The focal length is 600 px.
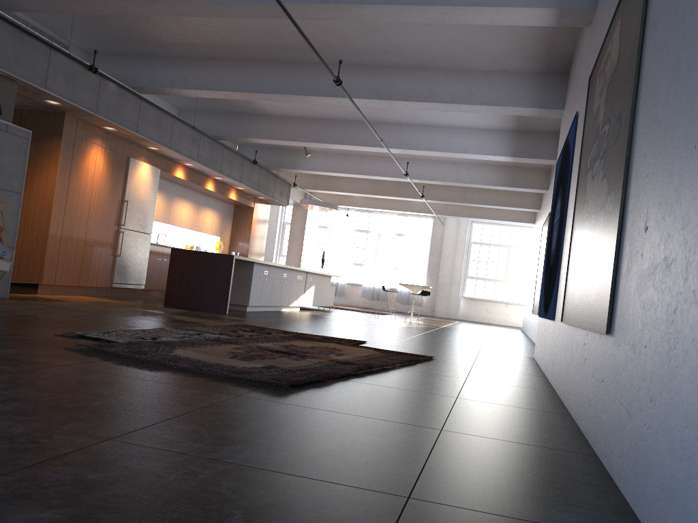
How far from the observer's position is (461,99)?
8.65 meters

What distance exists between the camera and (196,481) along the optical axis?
1.86 meters

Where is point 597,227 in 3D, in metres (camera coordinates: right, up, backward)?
(1.36, 0.29, -3.70)

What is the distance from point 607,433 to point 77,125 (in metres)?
9.01

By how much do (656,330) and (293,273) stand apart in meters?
11.3

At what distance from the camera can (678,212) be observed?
1.99m

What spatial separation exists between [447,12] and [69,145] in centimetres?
615

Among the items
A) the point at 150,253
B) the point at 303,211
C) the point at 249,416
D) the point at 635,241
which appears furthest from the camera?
the point at 303,211

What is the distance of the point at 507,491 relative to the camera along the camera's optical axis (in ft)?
7.06

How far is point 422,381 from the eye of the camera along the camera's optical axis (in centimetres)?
472

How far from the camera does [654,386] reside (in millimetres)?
2034

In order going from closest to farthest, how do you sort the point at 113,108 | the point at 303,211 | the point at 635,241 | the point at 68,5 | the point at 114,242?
1. the point at 635,241
2. the point at 68,5
3. the point at 113,108
4. the point at 114,242
5. the point at 303,211

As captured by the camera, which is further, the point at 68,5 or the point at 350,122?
the point at 350,122

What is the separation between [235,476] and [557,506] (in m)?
1.08

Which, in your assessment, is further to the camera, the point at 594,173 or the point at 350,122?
the point at 350,122

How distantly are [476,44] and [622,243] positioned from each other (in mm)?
5633

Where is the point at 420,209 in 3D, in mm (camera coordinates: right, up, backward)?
(1558, 2207, -20384)

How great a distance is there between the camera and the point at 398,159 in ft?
48.4

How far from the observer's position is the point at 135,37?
8.99 metres

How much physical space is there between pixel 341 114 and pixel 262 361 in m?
8.12

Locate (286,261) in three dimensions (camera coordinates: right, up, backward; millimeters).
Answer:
(-3088, 475, -21162)

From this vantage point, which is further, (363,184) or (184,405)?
(363,184)

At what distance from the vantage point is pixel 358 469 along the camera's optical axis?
2193 millimetres
